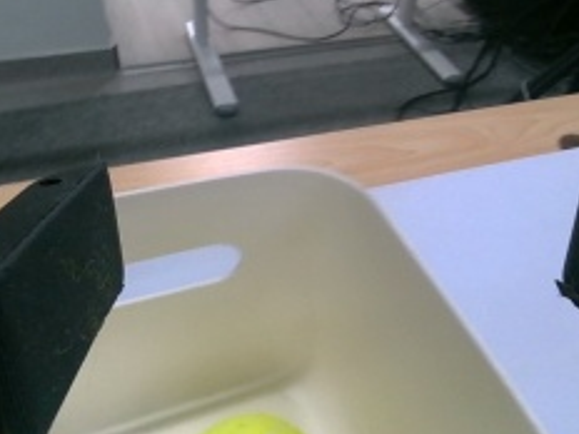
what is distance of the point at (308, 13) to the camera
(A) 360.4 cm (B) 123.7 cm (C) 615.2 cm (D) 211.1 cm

D

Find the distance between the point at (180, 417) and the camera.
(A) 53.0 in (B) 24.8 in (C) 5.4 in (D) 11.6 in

D

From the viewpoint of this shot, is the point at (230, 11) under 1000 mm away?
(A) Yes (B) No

B

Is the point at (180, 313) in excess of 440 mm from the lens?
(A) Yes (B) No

B

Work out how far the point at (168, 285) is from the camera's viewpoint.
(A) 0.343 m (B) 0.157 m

A

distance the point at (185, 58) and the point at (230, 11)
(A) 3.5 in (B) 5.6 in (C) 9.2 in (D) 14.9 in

D

